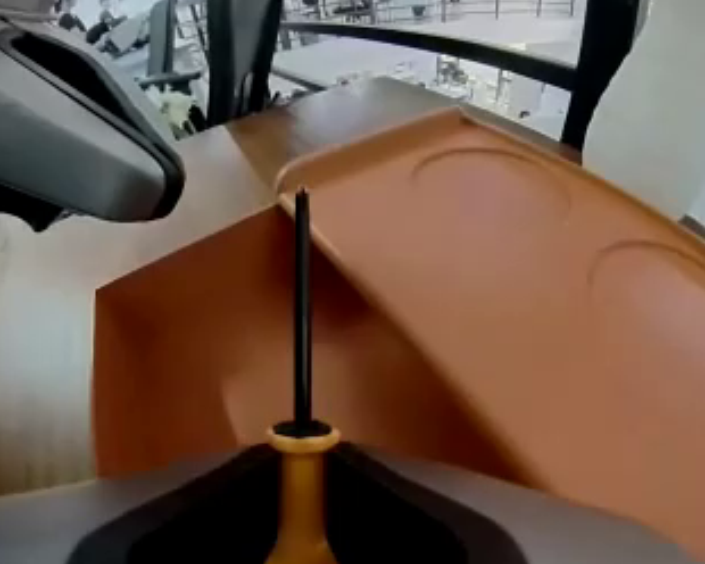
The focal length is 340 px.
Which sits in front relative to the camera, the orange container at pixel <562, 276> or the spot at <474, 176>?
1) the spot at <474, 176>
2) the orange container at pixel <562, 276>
2) the orange container at pixel <562, 276>
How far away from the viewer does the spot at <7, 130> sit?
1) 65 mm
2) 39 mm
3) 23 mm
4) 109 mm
1) 65 mm
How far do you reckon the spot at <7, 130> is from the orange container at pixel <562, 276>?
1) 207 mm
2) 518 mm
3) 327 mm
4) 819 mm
1) 207 mm
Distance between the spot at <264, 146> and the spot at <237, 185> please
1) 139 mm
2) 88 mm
2) 88 mm
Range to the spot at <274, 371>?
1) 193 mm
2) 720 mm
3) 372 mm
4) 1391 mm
1) 193 mm
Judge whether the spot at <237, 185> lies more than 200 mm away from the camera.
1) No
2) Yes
2) Yes
